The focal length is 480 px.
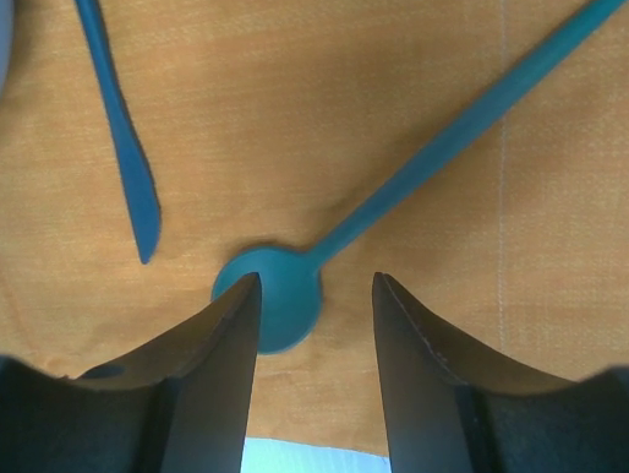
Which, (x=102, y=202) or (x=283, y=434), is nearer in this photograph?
(x=102, y=202)

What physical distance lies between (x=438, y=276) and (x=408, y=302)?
2.26 inches

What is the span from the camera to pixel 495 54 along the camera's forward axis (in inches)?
5.16

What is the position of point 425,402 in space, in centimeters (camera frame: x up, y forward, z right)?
(-2.7, 7.7, 1.8)

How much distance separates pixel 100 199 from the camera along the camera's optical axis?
200 millimetres

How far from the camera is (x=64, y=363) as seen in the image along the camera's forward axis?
25.8 centimetres

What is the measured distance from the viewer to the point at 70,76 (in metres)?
0.177

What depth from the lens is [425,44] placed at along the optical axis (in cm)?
13.6

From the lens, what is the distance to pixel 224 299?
11.7 cm

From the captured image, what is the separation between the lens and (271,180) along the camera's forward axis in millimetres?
171

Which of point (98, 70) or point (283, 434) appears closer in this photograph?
point (98, 70)

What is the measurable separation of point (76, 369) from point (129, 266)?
0.086 metres

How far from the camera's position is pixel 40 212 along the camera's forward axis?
21.3cm

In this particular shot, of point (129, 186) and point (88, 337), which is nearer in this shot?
point (129, 186)

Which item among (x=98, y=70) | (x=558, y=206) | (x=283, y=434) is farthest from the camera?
(x=283, y=434)

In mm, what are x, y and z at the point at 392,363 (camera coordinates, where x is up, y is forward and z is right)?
(-29, 110, 18)

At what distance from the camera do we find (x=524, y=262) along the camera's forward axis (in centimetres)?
15.5

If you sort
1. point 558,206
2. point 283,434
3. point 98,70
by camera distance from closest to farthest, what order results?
point 558,206
point 98,70
point 283,434

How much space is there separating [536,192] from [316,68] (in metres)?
0.078

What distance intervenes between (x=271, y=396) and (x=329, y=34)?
0.515 ft

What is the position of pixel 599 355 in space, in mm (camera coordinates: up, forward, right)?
(-40, 161, 97)

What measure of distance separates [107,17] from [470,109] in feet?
0.416

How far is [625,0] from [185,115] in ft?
0.447
